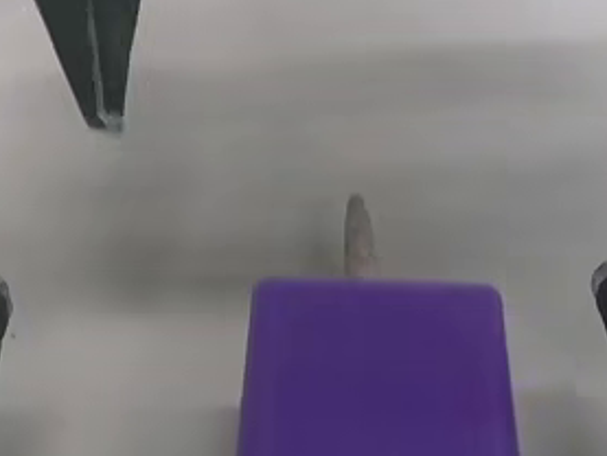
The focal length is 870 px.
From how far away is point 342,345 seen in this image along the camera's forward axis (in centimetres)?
9.7

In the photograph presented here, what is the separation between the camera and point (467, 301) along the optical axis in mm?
101

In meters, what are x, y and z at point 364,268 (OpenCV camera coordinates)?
(0.009, 0.006, 0.129)

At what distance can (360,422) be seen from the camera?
0.091 m

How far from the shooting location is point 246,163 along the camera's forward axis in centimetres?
15.5

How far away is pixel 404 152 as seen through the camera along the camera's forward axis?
15.7cm

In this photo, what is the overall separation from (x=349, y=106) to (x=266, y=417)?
0.087 metres

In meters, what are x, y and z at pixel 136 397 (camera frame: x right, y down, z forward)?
(-0.024, 0.024, 0.121)

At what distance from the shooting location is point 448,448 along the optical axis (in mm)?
89

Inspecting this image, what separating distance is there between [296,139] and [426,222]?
0.030m

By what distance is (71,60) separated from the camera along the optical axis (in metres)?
0.103

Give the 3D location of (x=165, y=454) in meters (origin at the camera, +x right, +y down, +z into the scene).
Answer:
(-0.019, 0.031, 0.115)

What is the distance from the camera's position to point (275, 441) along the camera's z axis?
89mm

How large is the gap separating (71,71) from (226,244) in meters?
0.047

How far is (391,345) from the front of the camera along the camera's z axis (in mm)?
97
